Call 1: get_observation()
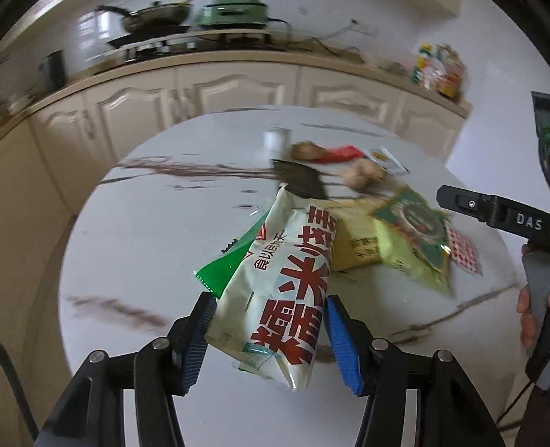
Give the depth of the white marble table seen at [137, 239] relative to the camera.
22.6 cm.

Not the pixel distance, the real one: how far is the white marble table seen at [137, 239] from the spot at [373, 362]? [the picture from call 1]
24.5 cm.

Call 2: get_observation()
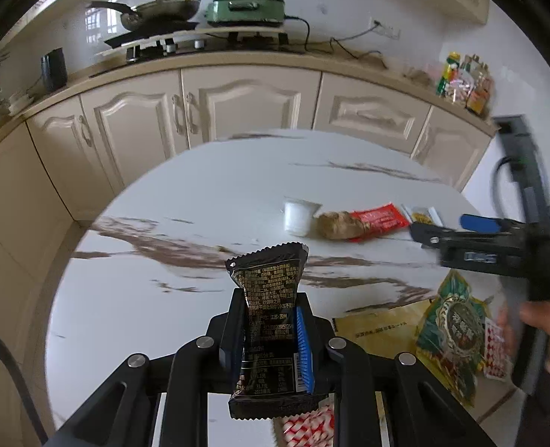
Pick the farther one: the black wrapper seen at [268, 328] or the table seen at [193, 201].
The table.

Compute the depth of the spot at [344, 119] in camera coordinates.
68.5 cm.

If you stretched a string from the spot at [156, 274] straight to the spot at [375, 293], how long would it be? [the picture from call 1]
21.2 cm.

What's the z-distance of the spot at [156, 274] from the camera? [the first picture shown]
20.1 cm.

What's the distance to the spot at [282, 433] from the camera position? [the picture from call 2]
10.1 cm.

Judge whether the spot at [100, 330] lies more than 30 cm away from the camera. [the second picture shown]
No.

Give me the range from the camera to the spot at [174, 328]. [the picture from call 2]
14.1 cm.

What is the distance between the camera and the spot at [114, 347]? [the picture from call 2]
12.3 cm.

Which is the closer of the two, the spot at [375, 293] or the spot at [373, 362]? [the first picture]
The spot at [373, 362].

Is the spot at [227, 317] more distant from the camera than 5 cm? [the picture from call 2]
Yes.

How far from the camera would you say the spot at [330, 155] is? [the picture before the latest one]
35.7 cm.

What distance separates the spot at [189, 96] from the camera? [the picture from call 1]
73.3 cm.

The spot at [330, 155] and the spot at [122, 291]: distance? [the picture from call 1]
33.5 cm.

